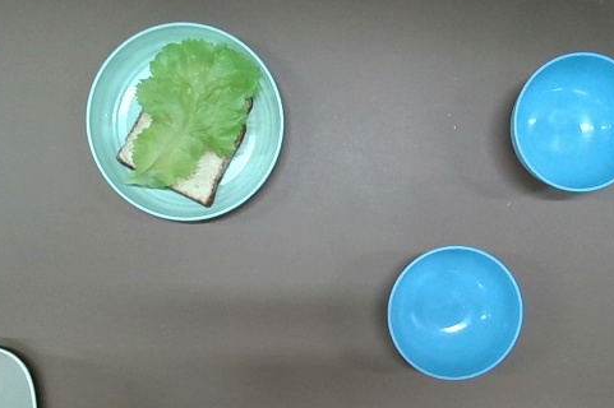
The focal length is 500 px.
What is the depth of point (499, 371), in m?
0.547
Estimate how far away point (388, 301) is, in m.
0.494
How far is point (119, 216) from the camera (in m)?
0.531
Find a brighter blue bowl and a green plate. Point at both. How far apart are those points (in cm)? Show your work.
Brighter blue bowl: pixel (580, 123), depth: about 51.7 cm
Green plate: pixel (115, 110), depth: about 51.4 cm
Difference across the image: about 48.7 cm
Depth difference = 51.7 - 51.4 = 0.3 cm
Straight-line distance = sqrt(difference across the image^2 + depth difference^2) = sqrt(48.7^2 + 0.3^2) = 48.7 cm
